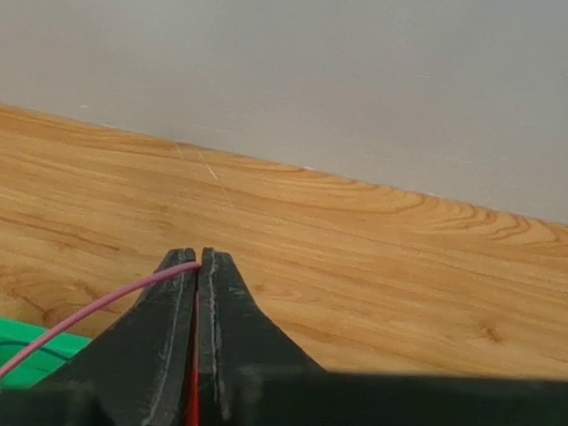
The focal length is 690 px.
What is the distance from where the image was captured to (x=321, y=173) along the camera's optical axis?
20.00 inches

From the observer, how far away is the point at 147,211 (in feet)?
1.605

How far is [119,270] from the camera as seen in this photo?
46.9cm

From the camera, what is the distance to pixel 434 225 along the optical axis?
49.3 cm

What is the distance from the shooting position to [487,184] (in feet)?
1.557

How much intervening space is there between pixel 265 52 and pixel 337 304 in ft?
0.562

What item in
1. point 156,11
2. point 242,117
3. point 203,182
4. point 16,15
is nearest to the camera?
point 156,11

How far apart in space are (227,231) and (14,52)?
19.5 centimetres

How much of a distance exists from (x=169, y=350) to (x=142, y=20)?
1.126ft

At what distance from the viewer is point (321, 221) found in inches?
19.36

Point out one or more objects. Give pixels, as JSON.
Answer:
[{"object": "thin pinkish-red cable", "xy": [108, 299]}]

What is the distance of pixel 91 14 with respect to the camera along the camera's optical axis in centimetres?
40.6

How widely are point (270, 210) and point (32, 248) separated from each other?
0.171m

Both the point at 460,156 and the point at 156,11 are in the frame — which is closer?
the point at 156,11

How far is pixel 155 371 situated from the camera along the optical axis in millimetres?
82

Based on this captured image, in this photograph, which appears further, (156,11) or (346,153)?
(346,153)

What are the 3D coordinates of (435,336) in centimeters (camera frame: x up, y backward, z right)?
(-7.8, -45.7, 9.5)

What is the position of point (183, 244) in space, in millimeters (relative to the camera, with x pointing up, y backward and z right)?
(-22, -479, -71)
